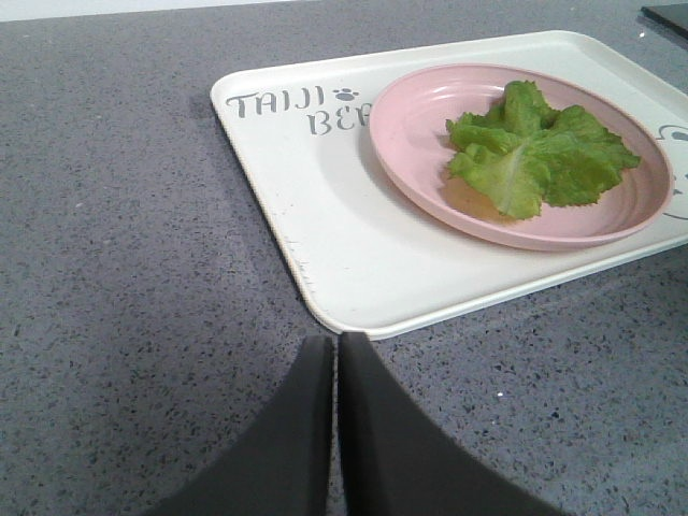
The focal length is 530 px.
**Question:** Which is the closer of the two, the surface at (659,123) or the surface at (239,228)? Answer in a sentence.
**Answer:** Weighing the surface at (659,123) against the surface at (239,228) for camera distance, the nearer is the surface at (239,228).

**Question:** What's the spatial distance between the surface at (104,420) and the surface at (534,153)? Round it. Answer in a sentence.
**Answer:** Between the surface at (104,420) and the surface at (534,153), the distance is 0.30 metres.

**Question:** Who's farther from the camera here, the surface at (452,315) or the surface at (387,427)? Answer in a sentence.
**Answer:** Between the surface at (452,315) and the surface at (387,427), the one lying at greater depth is the surface at (452,315).

**Question:** which one is more distant the surface at (104,420) or the surface at (534,153)
Answer in a sentence.
**Answer:** Comparing the surface at (104,420) with the surface at (534,153), the object at greater depth is the surface at (534,153).

**Question:** I'd like the distance from the camera to the surface at (423,359). Round it. Answer in a sentence.
**Answer:** In this image, the depth of the surface at (423,359) is roughly 0.26 metres.

